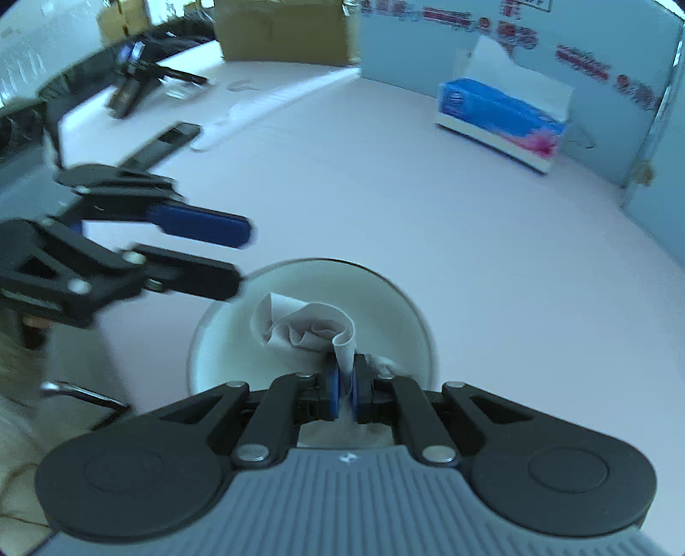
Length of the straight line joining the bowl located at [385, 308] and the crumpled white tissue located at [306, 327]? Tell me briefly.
About 3.9 cm apart.
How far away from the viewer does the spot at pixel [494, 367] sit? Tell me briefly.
18.7 cm or so.
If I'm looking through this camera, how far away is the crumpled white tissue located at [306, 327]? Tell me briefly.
It's about 13.9 cm away.
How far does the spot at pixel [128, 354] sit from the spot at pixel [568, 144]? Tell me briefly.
My estimate is 55.9 cm.
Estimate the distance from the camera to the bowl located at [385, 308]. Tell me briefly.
Somewhere near 15.1 cm.
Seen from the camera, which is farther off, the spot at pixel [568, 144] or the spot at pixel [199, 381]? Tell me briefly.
The farther one is the spot at pixel [568, 144].
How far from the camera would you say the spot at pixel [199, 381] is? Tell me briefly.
About 12.8 cm from the camera.
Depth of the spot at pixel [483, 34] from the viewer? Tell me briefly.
Roughly 31.1 cm.
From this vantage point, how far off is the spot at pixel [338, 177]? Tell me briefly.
It's 30.4 cm away.
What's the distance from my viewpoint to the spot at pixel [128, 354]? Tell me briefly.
19.7 cm.
